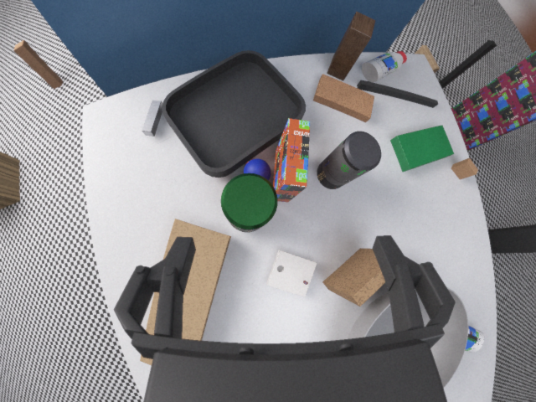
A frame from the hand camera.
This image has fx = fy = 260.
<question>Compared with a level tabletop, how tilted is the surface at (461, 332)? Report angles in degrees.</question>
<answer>Around 86°.</answer>
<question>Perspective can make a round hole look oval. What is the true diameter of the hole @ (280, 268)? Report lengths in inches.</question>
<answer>Around 0.4 inches.</answer>
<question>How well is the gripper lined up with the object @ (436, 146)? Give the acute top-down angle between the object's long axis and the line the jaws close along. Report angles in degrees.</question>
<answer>Around 18°.</answer>
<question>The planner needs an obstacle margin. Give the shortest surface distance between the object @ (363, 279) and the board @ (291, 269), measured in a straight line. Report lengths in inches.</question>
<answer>Around 0.9 inches.</answer>
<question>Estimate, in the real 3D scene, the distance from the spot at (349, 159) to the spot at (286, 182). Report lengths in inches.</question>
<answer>Around 3.3 inches.</answer>
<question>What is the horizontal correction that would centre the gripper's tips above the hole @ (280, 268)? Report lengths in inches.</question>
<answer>Around 2.2 inches.</answer>
